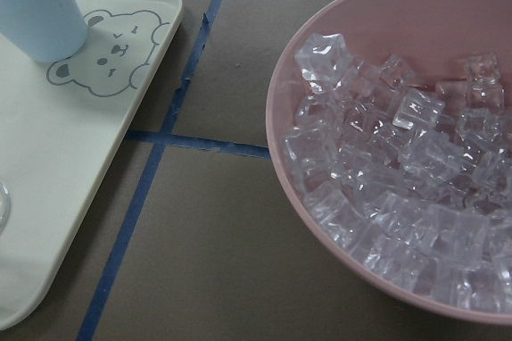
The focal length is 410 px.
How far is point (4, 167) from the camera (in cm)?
32.1
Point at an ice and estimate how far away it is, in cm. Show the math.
Pixel: (419, 111)
Edges: (400, 105), (436, 121)
Span in pixels = √((436 − 400)² + (121 − 105)²) = 39 px
Physical span ≈ 2.4 cm
Distance = focal length × physical span / span in pixels = 410 × 2.4 / 39 = 25.2 cm
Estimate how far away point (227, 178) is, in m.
0.304
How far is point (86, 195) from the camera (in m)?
0.292
